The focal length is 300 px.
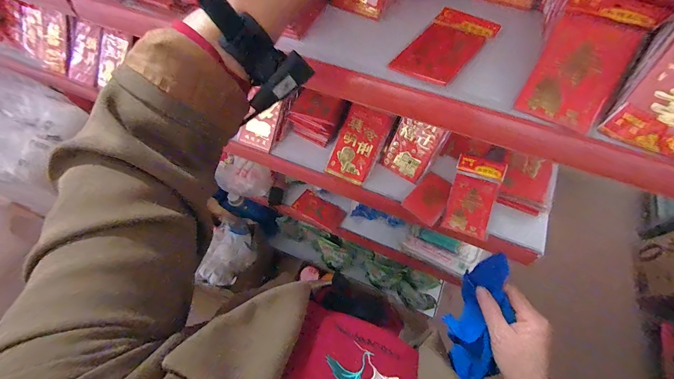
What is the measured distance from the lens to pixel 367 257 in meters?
1.152

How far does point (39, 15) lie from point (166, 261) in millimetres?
948

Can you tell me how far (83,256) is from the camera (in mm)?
192

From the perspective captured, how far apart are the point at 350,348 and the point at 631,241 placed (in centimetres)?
170.0

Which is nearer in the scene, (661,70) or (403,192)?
(661,70)

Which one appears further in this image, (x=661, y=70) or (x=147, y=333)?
(x=661, y=70)

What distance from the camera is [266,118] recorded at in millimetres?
662

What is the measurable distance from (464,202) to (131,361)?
0.554m

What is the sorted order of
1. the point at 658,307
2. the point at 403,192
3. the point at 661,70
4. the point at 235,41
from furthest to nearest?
the point at 658,307 → the point at 403,192 → the point at 661,70 → the point at 235,41

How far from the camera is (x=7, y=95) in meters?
0.722

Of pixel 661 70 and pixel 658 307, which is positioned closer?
pixel 661 70

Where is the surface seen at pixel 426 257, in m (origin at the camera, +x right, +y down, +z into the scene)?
(0.252, 0.191, 0.834)

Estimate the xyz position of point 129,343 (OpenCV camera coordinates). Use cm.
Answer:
(-12.6, 9.4, 18.0)

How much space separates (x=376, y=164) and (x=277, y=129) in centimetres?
23.6

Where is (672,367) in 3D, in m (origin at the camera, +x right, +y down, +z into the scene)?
(1.195, 0.633, 1.054)

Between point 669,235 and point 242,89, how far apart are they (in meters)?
1.745

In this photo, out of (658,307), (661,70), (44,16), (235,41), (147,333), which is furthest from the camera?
(658,307)

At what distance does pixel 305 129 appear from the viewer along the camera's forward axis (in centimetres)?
66.5

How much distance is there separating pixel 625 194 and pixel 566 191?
226 mm

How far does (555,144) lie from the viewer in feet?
1.123

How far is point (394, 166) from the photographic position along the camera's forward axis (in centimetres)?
63.6

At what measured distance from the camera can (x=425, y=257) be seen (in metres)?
0.835

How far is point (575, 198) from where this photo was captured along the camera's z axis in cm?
153.8
